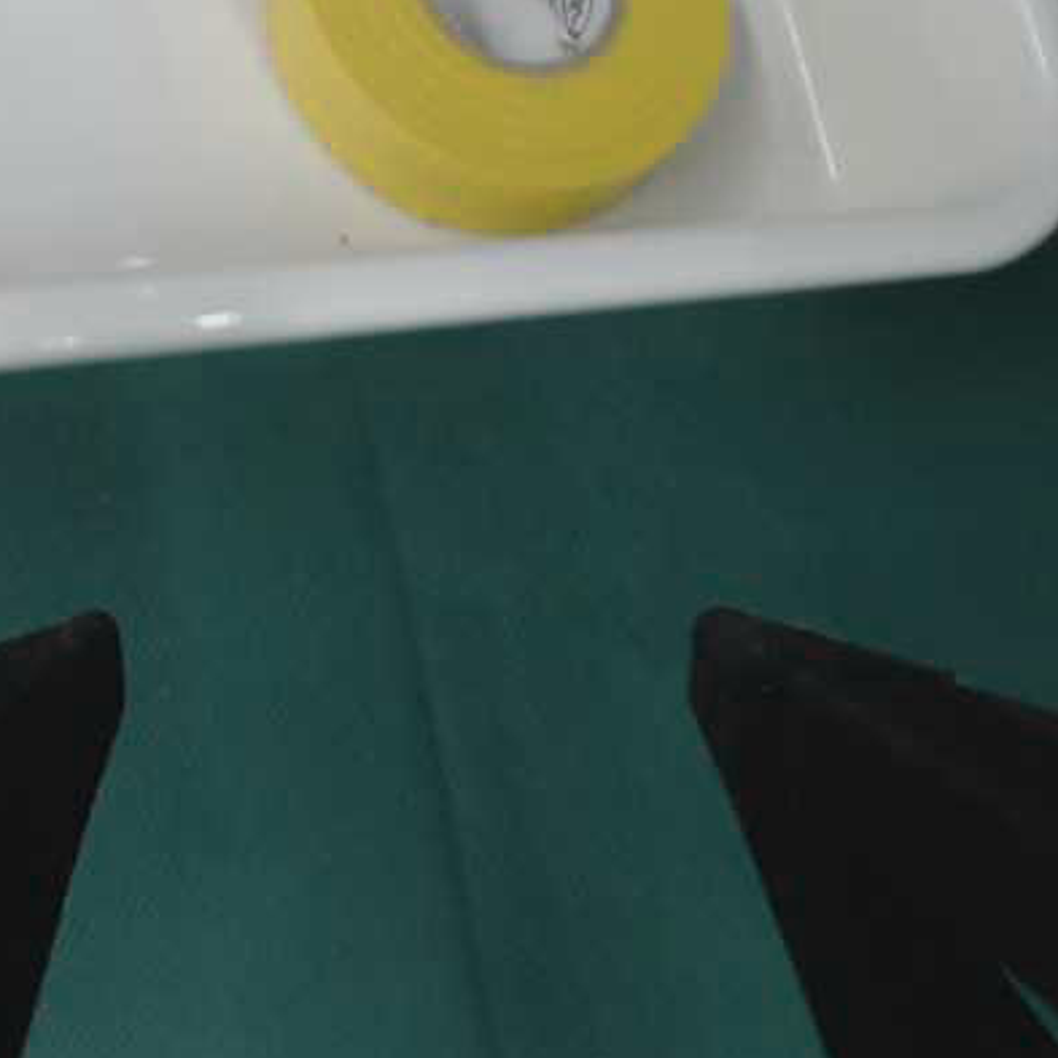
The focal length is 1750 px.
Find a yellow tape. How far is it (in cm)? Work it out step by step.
Pixel: (477, 144)
Edges: (284, 80), (720, 80)
Apparent size = 720 − 284 = 436 px
True size ≈ 7.1 cm
Depth = focal length × true size ÷ apparent size = 1750 × 7.1 ÷ 436 = 28.5 cm
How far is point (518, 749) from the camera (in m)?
0.271
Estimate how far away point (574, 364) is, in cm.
29.1
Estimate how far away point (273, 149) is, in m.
0.285
